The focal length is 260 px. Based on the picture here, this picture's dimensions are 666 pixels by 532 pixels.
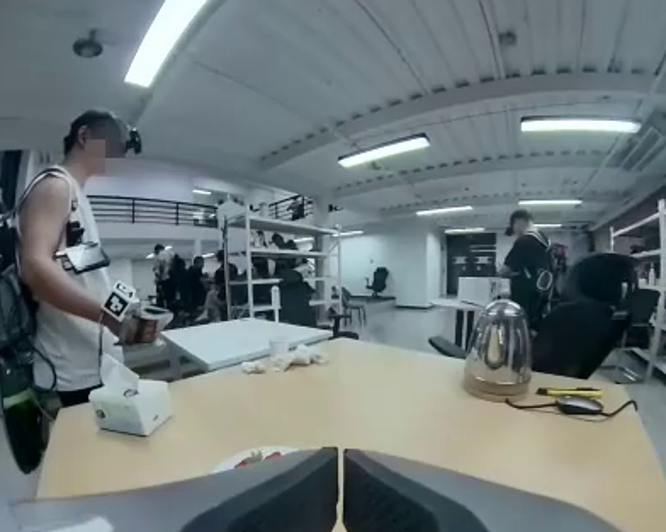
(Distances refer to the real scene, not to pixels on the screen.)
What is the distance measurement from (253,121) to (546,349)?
338.1 centimetres

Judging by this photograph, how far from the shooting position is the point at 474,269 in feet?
14.82

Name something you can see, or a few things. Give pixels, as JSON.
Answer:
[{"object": "plate", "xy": [231, 461]}]

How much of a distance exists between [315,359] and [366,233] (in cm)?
501.9

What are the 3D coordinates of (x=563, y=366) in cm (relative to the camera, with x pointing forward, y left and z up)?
(55.0, -67.8, -25.9)

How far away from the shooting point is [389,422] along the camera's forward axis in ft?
1.29

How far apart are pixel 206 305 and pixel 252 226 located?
1.63 metres

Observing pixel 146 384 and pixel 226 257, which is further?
pixel 226 257

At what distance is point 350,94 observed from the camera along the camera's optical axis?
2486 mm

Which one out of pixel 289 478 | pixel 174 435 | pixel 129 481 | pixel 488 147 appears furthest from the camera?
pixel 488 147

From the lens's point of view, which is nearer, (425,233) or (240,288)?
(240,288)

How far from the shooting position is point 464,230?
4.64 meters

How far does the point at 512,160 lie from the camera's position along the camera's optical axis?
3393 mm

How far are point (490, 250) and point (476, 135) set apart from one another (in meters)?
2.23

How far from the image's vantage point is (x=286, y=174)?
14.287 feet

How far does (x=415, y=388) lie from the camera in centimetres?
53.1

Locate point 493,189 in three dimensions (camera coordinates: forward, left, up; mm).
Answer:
(4438, -2992, 1566)

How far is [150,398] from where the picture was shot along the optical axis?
371 millimetres
